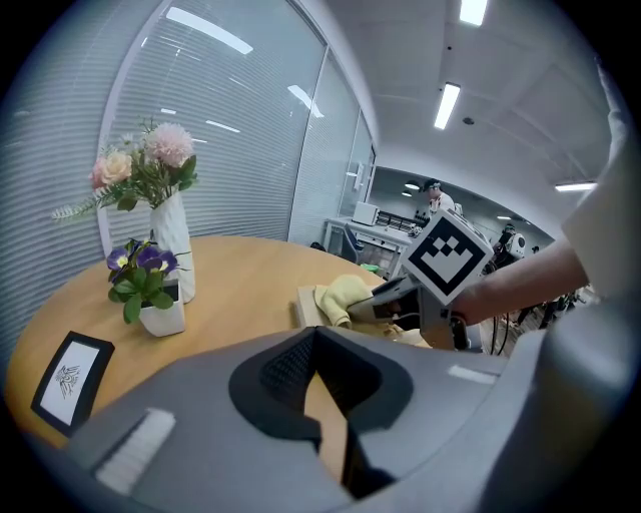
### Find a yellow cloth. Give the pixel, then the depth in millimetres.
343,298, 235mm

### At what distance from the camera does pixel 200,251 appear?
436mm

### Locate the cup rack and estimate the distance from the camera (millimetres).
No cup rack in view, so I can't say.

